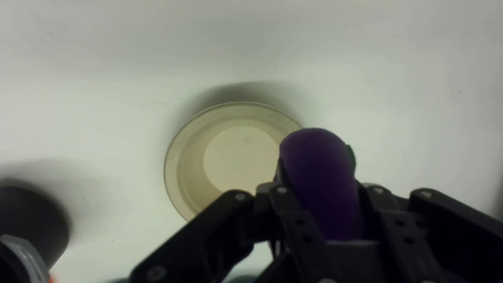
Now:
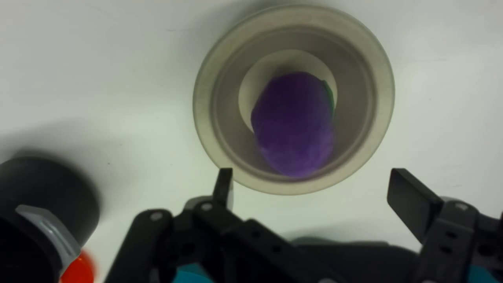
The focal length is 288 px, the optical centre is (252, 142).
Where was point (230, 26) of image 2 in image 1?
[202, 104]
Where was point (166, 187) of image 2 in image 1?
[132, 222]
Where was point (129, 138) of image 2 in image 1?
[106, 179]
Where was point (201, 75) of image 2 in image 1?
[173, 144]
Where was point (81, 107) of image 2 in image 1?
[68, 150]
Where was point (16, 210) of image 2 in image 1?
[1, 239]
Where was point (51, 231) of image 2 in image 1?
[27, 258]
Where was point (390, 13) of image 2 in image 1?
[324, 111]
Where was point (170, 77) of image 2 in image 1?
[148, 136]
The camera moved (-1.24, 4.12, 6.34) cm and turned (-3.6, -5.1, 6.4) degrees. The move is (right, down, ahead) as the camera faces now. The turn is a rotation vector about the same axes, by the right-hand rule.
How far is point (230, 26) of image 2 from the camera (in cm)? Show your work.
In image 1: (202, 104)
Lens distortion: small
With the camera's turn undone = (202, 104) rotated by (3.6, 5.1, -6.4) degrees = (223, 90)
Shift in y = 90 - 26 = 64 px
Pixels from centre = 90 - 142 = -52 px
Depth = (focal length · move down - pixels from centre · move ahead) / shift = (288 · 4.12 - (-52) · 6.34) / 64 = (1186.56 - (-329.68)) / 64 = 1516.24 / 64 = 23.7 cm
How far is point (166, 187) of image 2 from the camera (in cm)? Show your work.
In image 1: (132, 222)
Lens distortion: small
With the camera's turn undone = (132, 222) rotated by (3.6, 5.1, -6.4) degrees = (171, 212)
Shift in y = 212 - 187 = 25 px
Pixels from centre = 212 - 142 = 70 px
Depth = (focal length · move down - pixels from centre · move ahead) / shift = (288 · 4.12 - 70 · 6.34) / 25 = (1186.56 - 443.8) / 25 = 742.76 / 25 = 29.7 cm
